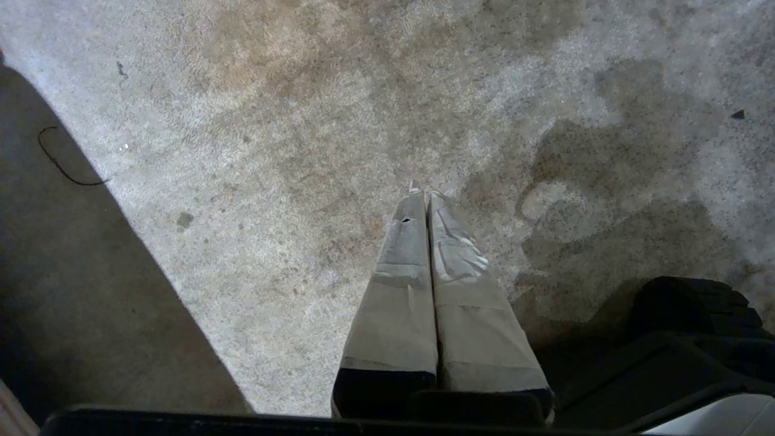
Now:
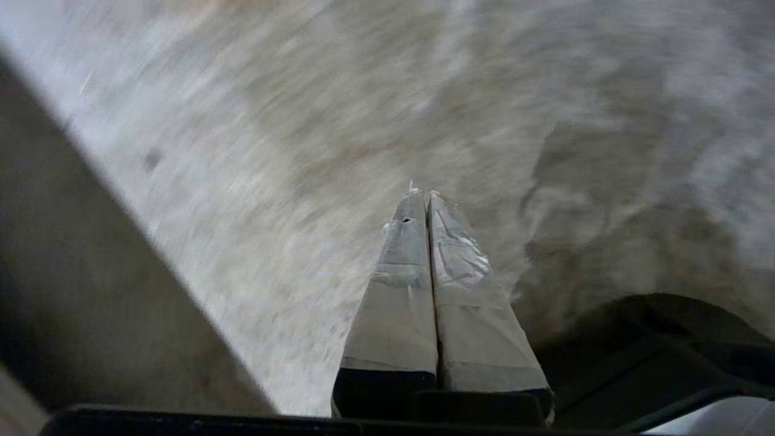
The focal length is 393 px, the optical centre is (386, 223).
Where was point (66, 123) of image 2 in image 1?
[102, 183]
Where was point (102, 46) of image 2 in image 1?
[144, 115]
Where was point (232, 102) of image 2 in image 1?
[266, 175]
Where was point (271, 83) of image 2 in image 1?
[305, 161]
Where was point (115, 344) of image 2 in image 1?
[133, 386]
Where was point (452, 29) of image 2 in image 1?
[480, 127]
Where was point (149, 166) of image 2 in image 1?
[180, 227]
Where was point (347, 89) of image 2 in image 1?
[377, 173]
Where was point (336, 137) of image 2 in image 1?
[363, 214]
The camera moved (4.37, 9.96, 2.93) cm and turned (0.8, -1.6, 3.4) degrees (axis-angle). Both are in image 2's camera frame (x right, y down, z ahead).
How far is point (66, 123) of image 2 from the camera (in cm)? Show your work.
Same point in image 1: (102, 183)
Lens distortion: small
With the camera's turn undone = (102, 183) rotated by (-0.8, 1.6, -3.4) degrees = (117, 205)
Shift in y = 205 - 123 = 82 px
Pixels from centre = 205 - 223 = -18 px
Depth = (focal length * move down - pixels from centre * move ahead) / shift = (393 * 9.96 - (-18) * 2.93) / 82 = (3914.28 - (-52.74)) / 82 = 3967.02 / 82 = 48.4 cm
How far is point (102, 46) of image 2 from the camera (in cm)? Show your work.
Same point in image 1: (144, 115)
Lens distortion: small
With the camera's turn undone = (144, 115) rotated by (-0.8, 1.6, -3.4) degrees = (154, 137)
Shift in y = 137 - 46 = 91 px
Pixels from centre = 137 - 223 = -86 px
Depth = (focal length * move down - pixels from centre * move ahead) / shift = (393 * 9.96 - (-86) * 2.93) / 91 = (3914.28 - (-251.98)) / 91 = 4166.26 / 91 = 45.8 cm
